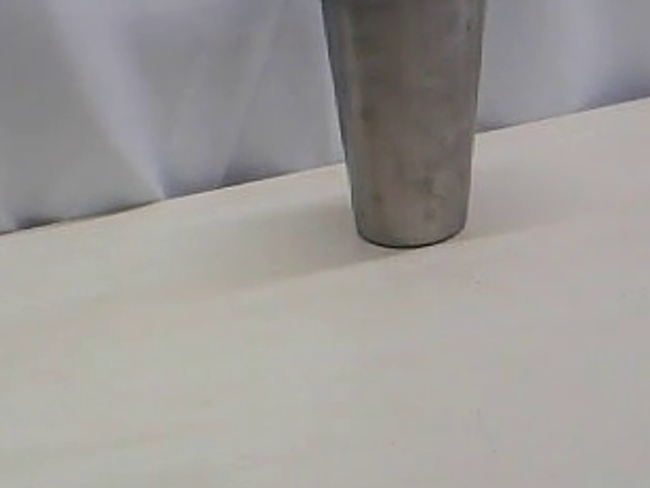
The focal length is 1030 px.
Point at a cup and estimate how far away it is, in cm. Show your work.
Pixel: (411, 87)
Endpoints: (333, 92), (478, 92)
Size in the image = 478 - 333 = 145 px
Actual size ≈ 7.2 cm
Depth = focal length * actual size / size in the image = 1030 * 7.2 / 145 = 51.1 cm
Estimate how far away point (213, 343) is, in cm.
51.5
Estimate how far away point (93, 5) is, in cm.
60.6
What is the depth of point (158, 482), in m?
0.429
